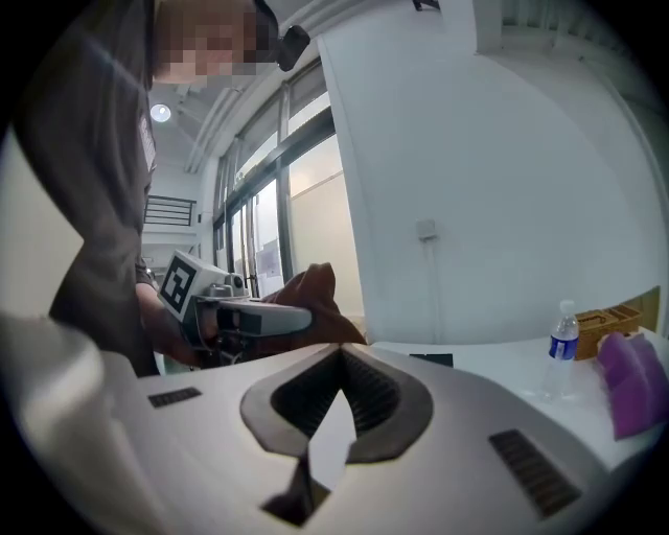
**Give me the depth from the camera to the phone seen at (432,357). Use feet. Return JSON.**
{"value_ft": 1.1}

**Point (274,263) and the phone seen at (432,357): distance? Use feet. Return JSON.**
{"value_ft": 5.6}

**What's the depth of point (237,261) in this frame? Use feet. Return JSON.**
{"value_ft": 7.5}

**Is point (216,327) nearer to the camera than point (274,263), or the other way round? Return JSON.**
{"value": "point (216,327)"}

